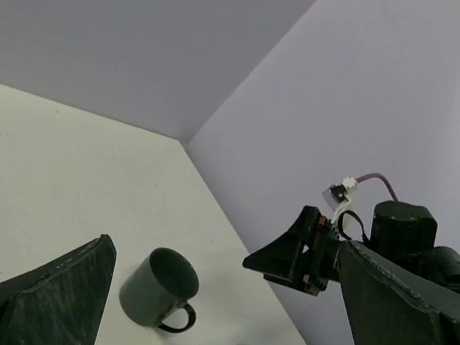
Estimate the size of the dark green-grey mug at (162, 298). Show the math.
Real size: about 11.4 cm
Edge pixels: (140, 324), (192, 266)
Size in pixels = sqrt((192 - 140)^2 + (324 - 266)^2) = 78 px
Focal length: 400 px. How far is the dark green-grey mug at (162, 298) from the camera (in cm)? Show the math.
Depth = focal length * real size / size in pixels = 400 * 11.4 / 78 = 58.5 cm
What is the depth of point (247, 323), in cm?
78.8
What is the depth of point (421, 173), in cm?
84.5
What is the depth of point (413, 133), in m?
0.860
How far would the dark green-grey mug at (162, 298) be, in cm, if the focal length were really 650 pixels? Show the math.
Depth = focal length * real size / size in pixels = 650 * 11.4 / 78 = 95.0 cm
